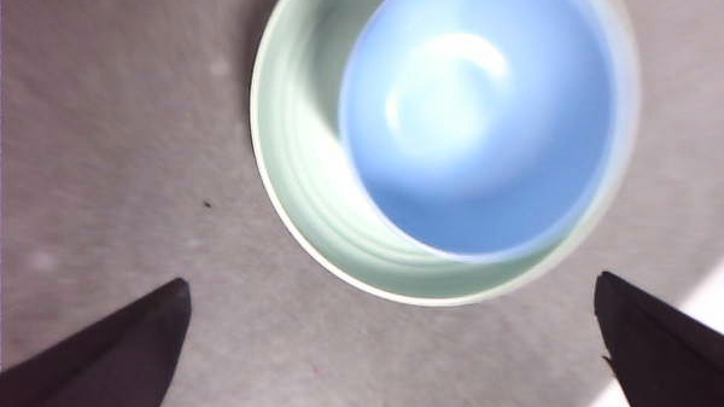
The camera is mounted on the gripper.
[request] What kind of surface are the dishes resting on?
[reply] A mottled grey-brown surface
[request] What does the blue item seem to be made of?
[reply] Smooth, glossy ceramic or plastic
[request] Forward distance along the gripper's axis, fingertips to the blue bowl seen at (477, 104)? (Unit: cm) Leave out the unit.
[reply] 18.9
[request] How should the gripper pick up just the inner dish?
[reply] Pinch its rim gently and lift it straight up so the dish beneath stays put.
